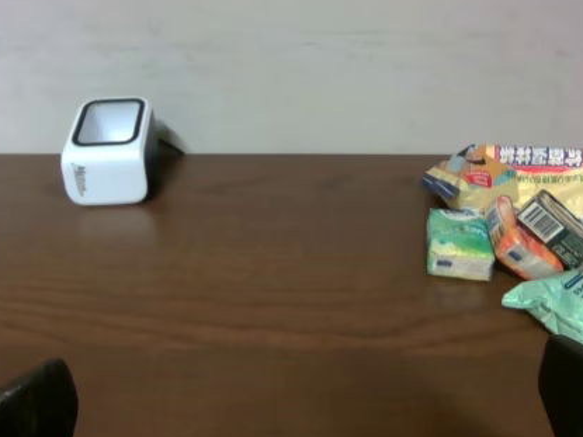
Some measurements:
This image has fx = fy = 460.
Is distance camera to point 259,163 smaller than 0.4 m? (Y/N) N
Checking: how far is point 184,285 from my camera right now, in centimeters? approximately 38.9 cm
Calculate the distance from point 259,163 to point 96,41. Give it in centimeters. approximately 24.7 cm
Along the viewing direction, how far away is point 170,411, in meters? approximately 0.283 m
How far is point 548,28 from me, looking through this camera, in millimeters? approximately 515 mm
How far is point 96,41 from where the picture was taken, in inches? approximately 21.9 in
